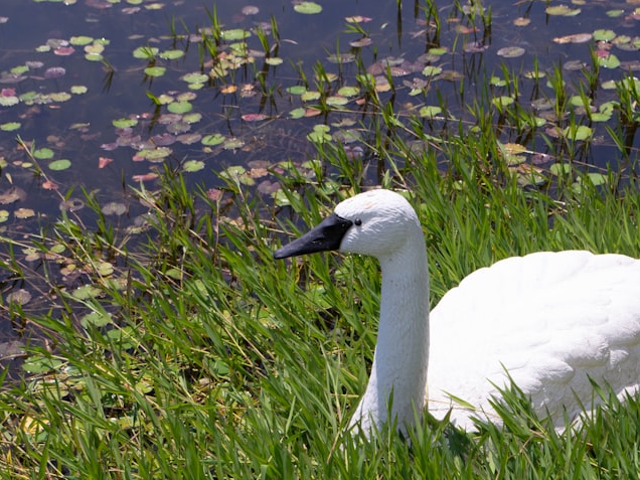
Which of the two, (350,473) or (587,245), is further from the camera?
(587,245)

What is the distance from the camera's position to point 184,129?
11814 mm

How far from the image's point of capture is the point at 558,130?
10794 millimetres

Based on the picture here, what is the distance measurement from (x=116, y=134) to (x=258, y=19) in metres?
2.31

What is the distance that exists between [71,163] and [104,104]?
1.09 m

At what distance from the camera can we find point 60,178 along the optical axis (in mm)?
11242

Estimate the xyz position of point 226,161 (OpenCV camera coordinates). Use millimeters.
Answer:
(-530, -447, 11299)

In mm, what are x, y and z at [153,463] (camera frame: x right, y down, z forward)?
(-544, 730, 6493)

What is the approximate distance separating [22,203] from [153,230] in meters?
0.92

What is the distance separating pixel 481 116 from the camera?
10.3m

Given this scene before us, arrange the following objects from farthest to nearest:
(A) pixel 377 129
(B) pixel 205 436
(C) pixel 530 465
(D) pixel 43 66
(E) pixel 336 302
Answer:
(D) pixel 43 66 → (A) pixel 377 129 → (E) pixel 336 302 → (B) pixel 205 436 → (C) pixel 530 465

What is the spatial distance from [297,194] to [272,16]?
3005 millimetres

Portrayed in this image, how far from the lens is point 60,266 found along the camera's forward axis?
32.5 feet

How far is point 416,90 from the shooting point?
1194 cm

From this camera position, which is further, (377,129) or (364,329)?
(377,129)

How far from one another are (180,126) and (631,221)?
4.16 meters

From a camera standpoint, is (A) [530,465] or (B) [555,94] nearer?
(A) [530,465]

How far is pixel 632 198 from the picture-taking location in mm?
8510

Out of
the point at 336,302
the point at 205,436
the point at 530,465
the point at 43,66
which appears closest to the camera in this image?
the point at 530,465

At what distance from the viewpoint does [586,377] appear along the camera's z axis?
249 inches

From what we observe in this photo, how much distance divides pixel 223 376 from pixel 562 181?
2.28 m

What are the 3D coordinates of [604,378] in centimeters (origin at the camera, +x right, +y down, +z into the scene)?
(92, 45, 637)

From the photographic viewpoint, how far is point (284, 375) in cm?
683
